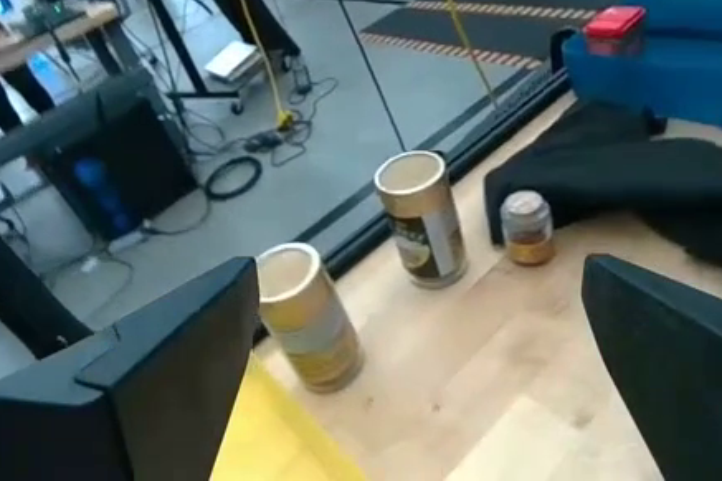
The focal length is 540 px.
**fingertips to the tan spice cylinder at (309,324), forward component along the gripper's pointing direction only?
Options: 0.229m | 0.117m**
0.229m

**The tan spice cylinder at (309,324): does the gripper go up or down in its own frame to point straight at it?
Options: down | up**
down

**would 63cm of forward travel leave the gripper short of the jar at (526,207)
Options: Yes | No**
No

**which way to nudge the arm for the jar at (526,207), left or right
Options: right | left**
right

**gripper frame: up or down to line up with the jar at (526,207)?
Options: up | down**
down

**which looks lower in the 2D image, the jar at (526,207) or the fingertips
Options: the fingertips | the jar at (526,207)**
the fingertips

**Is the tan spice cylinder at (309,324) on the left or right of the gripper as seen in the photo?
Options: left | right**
left

